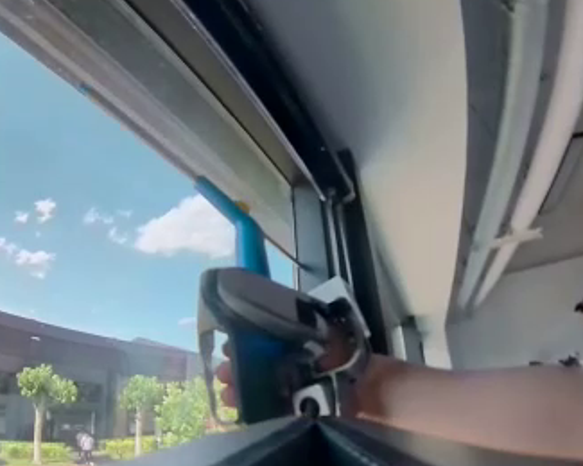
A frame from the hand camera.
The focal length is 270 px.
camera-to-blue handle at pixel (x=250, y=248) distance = 23.8 centimetres
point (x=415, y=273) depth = 114.8 centimetres
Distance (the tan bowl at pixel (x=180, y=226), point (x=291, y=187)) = no tan bowl in view
